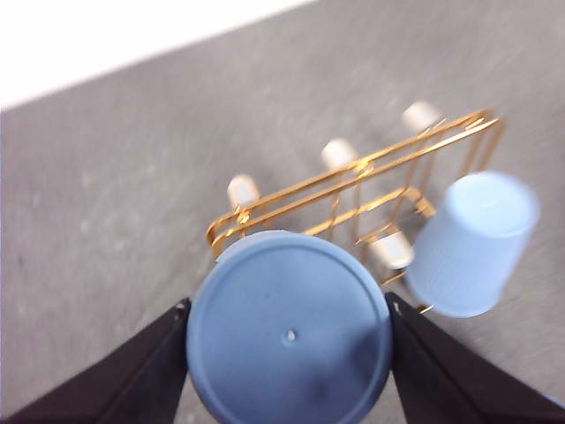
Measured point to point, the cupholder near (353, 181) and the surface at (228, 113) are 0.333 m apart.
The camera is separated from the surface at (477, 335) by 0.381 m.
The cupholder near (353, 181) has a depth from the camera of 0.272 m.
